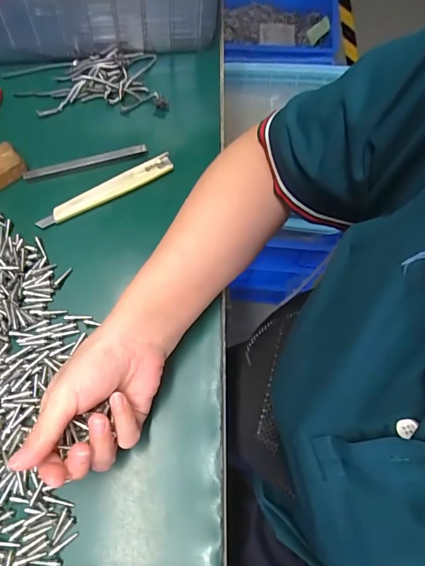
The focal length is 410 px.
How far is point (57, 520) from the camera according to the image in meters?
0.271

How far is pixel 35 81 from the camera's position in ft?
1.450

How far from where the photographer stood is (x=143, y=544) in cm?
27.3

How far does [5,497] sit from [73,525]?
0.057 m

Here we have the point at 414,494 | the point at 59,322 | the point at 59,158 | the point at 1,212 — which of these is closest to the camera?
the point at 414,494

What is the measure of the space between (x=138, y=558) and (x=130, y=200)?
308 mm

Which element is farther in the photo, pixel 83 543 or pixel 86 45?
pixel 86 45

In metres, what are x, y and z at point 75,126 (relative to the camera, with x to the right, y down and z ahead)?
(-0.156, -0.167, 0.457)

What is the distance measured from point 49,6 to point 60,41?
0.123 feet

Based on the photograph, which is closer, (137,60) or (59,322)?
(59,322)

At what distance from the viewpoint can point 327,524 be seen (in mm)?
240

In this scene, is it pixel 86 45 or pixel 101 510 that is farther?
pixel 86 45

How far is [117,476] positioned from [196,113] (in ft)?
1.279

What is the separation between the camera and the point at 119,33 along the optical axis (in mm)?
445

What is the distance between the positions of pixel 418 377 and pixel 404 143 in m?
0.121

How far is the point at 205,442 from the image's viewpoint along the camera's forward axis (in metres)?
0.307

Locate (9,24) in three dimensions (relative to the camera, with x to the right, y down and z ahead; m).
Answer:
(-0.204, -0.248, 0.410)

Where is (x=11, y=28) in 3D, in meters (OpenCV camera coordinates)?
(-0.204, -0.247, 0.413)

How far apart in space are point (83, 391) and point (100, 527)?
0.390 ft

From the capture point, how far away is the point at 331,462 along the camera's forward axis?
242mm

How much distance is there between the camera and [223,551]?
0.907 feet

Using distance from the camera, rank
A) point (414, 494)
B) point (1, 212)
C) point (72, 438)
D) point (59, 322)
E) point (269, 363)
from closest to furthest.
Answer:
1. point (414, 494)
2. point (72, 438)
3. point (59, 322)
4. point (1, 212)
5. point (269, 363)

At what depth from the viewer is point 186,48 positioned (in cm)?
47.4
